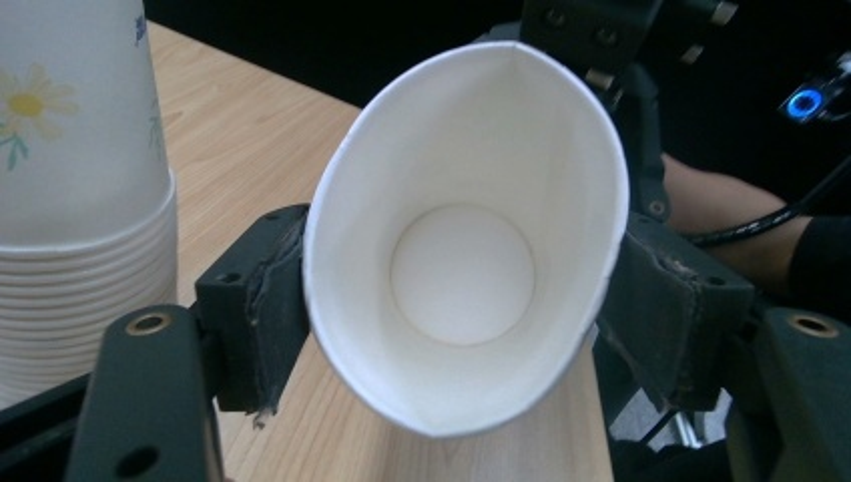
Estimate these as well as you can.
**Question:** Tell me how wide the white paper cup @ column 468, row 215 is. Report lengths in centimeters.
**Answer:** approximately 6 cm

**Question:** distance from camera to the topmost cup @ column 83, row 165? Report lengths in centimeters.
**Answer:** approximately 12 cm

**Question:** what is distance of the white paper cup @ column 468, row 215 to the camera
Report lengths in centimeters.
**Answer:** approximately 15 cm

